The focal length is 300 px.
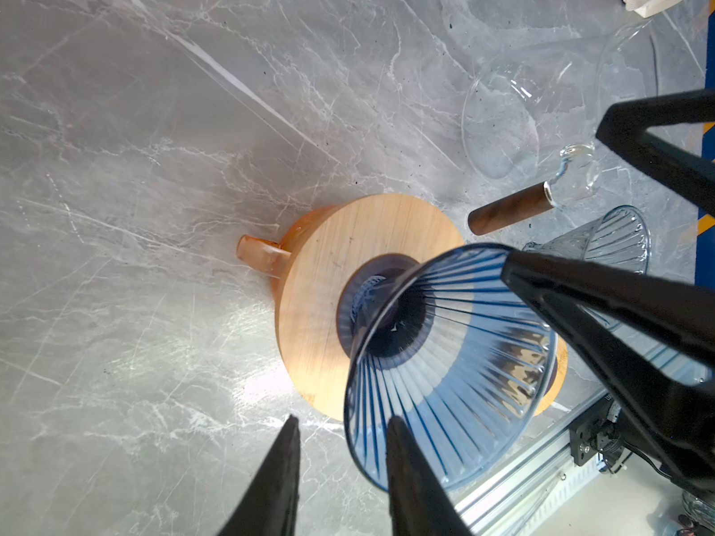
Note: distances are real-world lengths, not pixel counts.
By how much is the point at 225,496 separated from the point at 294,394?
9.2cm

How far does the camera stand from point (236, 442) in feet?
0.793

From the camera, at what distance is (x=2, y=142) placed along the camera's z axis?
6.21 inches

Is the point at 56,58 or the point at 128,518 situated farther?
the point at 128,518

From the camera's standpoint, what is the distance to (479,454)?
13.5cm

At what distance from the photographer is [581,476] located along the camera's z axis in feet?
1.572

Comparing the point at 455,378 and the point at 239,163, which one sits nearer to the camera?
the point at 455,378

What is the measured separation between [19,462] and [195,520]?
0.124 meters

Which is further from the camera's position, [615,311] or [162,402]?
[162,402]

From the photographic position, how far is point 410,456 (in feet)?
0.251

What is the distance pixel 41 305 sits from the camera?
0.176m

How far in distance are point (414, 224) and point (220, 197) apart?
13.9cm

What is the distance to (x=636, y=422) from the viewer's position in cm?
10.0

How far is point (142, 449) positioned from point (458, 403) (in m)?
0.222

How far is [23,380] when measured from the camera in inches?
6.99

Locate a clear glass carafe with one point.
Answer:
[502,116]

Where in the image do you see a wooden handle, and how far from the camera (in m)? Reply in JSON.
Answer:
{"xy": [508, 213], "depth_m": 0.245}

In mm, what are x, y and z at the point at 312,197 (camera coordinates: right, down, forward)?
(-37, -53, 238)

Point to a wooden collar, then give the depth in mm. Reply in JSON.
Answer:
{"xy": [322, 289], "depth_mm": 146}

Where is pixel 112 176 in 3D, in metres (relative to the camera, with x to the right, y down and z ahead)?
(-0.154, -0.054, 0.181)
